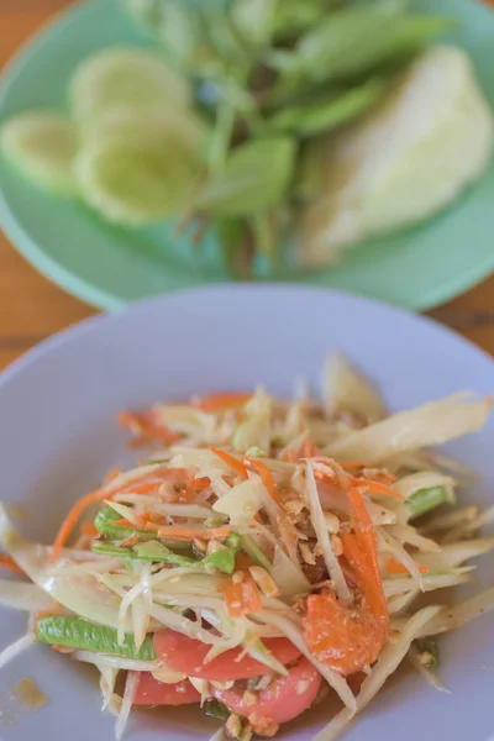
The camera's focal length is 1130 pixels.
the depth at the carrot shred near (364,532)?
338 millimeters
Please tell me whether the green vegetable garnish near (159,547) or the cucumber slice near (137,178) is farther from the camera.
The cucumber slice
Identify whichever of the spot at (267,576) and the spot at (327,376) lies farther from the camera.
The spot at (327,376)
Could you estimate how far the spot at (488,495) is from the camera?
373 millimeters
Kindly provide the distance between the green vegetable garnish near (159,547) and the spot at (327,376).
104 millimeters
What depth would a depth sensor at the camera report for the tomato slice near (222,663)?
328 millimeters
